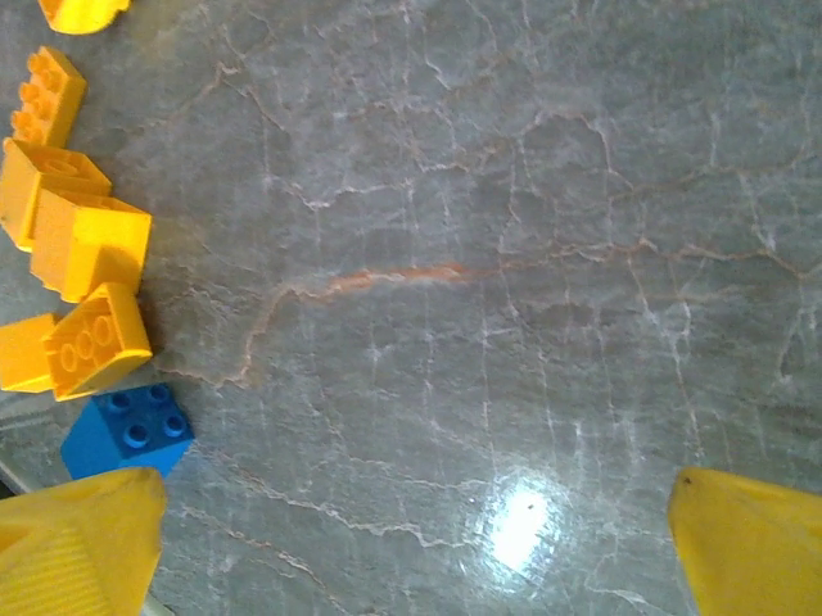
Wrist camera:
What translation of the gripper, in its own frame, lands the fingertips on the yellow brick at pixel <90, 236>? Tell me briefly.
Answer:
Roughly 13.5 centimetres left, 0.7 centimetres up and 12.9 centimetres forward.
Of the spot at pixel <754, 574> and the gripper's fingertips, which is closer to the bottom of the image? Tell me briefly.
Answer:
The spot at pixel <754, 574> is nearer the bottom of the image than the gripper's fingertips.
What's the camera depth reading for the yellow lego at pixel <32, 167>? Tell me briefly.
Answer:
It's 21.6 centimetres away.
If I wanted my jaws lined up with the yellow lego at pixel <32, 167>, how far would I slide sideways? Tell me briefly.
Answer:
My estimate is 16.7 centimetres left.
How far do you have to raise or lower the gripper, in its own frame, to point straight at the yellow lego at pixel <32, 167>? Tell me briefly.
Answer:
Jog 3.1 centimetres up.
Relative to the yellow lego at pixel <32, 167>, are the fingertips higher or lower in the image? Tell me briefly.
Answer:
In the image, the fingertips appear lower than the yellow lego at pixel <32, 167>.
